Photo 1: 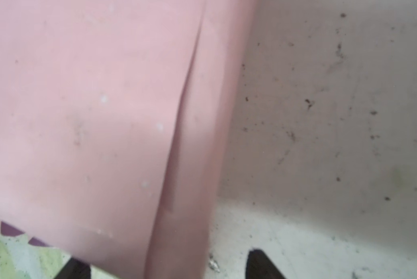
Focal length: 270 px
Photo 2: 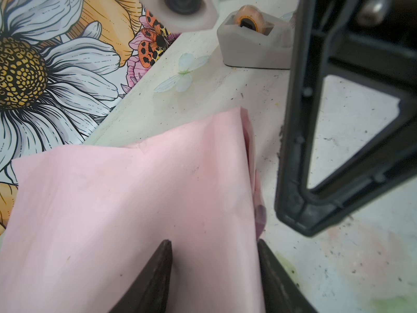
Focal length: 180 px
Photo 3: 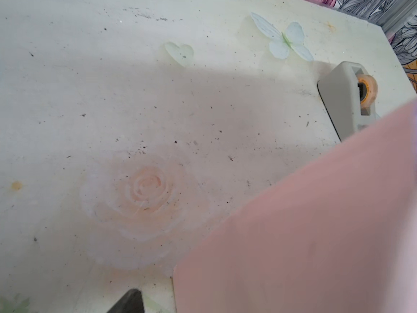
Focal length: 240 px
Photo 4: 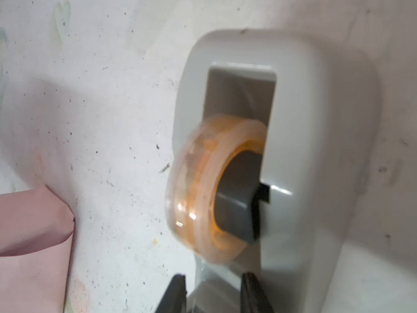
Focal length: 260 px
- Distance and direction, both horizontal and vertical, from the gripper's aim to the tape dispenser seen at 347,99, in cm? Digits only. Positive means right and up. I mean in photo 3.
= +15.3, +1.3
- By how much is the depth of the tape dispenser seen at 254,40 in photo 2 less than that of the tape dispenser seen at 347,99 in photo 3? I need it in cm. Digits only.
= 10.7
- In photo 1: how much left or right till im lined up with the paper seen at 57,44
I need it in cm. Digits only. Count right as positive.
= -3.4
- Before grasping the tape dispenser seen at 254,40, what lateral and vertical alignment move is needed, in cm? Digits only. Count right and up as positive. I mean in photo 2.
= +5.6, +10.4
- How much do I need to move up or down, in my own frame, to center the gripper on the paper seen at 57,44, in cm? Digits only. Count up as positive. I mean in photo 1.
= +6.6
